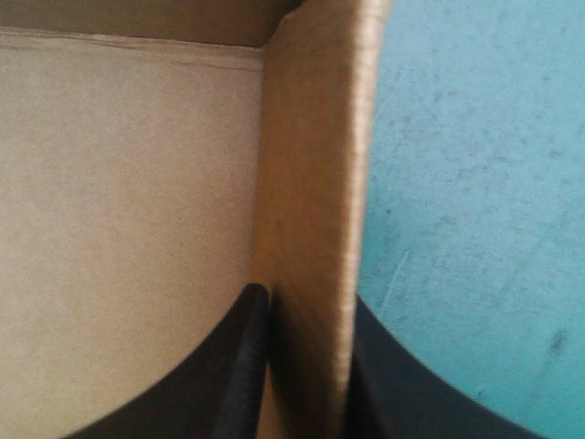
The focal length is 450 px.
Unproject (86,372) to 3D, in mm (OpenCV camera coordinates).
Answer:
(-85, 72, 189)

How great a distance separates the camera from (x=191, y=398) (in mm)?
69

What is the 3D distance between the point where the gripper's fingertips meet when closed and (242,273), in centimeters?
6.3

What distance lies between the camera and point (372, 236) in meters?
0.180

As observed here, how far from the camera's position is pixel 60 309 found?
7.28 inches

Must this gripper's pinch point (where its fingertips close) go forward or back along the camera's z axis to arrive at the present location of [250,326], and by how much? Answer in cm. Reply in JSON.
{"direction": "back", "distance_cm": 2.8}

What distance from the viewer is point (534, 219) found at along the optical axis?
0.177 meters

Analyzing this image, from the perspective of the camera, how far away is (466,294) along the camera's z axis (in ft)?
0.598

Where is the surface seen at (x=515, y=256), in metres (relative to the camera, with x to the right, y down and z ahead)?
(0.088, 0.023, 0.180)

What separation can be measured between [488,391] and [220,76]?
167mm

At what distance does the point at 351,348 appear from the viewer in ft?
0.285

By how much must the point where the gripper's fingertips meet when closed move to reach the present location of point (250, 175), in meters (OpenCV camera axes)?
(-0.017, -0.041, 0.053)

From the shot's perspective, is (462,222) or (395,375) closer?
(395,375)

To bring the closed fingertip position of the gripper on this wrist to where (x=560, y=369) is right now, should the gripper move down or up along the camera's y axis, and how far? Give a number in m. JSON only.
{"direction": "down", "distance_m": 0.038}

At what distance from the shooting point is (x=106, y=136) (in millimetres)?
173

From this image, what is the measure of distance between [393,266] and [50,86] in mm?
149

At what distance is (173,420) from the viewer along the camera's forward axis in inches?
2.47

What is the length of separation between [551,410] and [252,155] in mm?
162

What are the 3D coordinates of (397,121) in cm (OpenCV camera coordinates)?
(4.0, -2.9, 17.3)

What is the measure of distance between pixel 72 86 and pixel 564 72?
183 millimetres

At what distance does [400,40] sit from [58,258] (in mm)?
157

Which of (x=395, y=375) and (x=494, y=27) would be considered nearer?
(x=395, y=375)

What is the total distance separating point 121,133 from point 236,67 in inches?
2.00

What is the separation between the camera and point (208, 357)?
83mm

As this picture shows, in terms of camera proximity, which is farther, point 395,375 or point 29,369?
point 29,369
